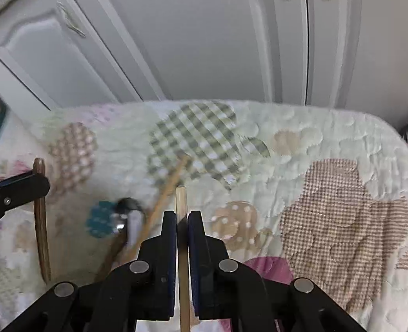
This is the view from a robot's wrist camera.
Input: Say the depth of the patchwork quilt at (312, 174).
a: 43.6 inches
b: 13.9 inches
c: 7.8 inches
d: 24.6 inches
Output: c
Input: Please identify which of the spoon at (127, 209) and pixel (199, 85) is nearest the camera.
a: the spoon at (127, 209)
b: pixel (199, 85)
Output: a
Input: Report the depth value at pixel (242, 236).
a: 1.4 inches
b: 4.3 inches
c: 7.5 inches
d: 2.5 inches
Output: c
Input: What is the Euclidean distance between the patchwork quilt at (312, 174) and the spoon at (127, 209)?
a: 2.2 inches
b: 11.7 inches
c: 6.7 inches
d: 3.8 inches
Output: c
